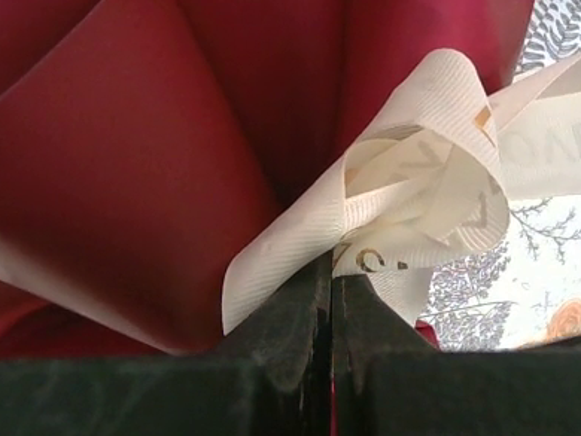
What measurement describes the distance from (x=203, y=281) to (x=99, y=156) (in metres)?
0.03

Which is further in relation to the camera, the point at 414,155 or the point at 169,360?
the point at 414,155

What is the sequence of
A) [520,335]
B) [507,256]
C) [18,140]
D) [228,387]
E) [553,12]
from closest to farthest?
[228,387]
[18,140]
[553,12]
[507,256]
[520,335]

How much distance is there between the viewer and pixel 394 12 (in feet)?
0.42

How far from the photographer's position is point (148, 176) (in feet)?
0.36

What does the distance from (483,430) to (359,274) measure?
8.8 centimetres

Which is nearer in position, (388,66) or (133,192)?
(133,192)

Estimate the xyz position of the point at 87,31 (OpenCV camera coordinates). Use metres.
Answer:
(-0.035, -0.033, 0.102)

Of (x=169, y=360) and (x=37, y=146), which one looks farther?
(x=37, y=146)

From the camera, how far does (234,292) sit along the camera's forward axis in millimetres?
111

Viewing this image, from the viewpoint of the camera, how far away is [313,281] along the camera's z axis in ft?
0.37

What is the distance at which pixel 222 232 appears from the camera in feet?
0.40

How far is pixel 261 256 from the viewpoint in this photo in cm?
11.1

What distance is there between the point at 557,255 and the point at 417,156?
9.24 inches

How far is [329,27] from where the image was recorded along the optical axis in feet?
0.48

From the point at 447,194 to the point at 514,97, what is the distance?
37 mm

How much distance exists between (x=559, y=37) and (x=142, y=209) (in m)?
0.23

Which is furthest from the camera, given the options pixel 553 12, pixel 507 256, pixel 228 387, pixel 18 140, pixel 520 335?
pixel 520 335

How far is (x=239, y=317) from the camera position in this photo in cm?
11.0

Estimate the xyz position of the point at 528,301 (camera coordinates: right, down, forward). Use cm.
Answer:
(12.8, 4.5, 30.9)

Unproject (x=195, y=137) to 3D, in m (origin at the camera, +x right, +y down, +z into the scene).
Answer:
(-0.019, -0.016, 0.119)

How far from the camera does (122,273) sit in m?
0.12

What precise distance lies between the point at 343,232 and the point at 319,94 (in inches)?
2.17
